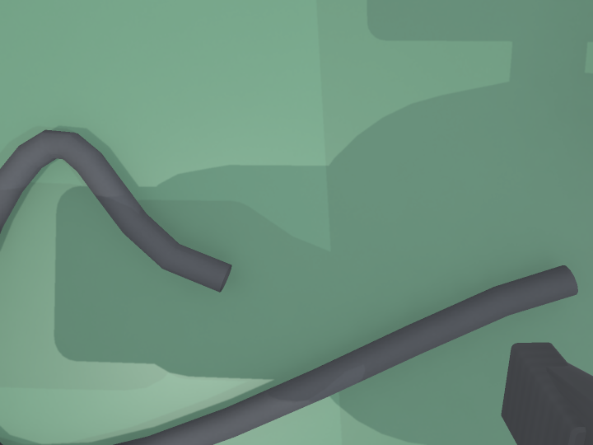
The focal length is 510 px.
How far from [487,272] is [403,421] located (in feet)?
0.134

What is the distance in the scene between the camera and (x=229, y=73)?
11.9cm

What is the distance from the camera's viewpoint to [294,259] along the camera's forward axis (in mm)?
121

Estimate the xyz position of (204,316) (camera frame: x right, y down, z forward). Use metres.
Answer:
(-0.022, 0.023, 0.124)

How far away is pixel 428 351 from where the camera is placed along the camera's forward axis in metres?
0.121

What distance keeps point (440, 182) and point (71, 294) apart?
9.3 centimetres

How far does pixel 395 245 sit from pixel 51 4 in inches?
3.89

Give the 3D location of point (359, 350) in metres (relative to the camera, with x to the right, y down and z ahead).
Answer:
(0.014, 0.029, 0.118)

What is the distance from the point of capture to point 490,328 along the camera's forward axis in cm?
11.9

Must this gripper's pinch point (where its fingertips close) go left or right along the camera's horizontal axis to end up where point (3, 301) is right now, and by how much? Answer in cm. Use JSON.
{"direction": "left", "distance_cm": 6.4}

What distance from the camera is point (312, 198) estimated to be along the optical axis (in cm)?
12.0

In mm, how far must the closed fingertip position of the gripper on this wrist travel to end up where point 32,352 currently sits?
68

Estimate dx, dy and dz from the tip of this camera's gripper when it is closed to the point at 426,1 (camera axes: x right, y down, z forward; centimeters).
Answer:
(3.8, -7.8, 2.3)

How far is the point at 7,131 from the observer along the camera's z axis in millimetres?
124

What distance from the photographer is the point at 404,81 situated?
0.116 metres

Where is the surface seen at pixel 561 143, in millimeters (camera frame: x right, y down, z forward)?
(59, -18, 115)

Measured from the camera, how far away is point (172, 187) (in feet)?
0.400

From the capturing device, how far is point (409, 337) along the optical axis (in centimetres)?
11.4

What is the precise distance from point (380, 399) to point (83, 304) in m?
0.076

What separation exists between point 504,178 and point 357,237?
0.117ft

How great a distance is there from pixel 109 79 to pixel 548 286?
11.0 centimetres
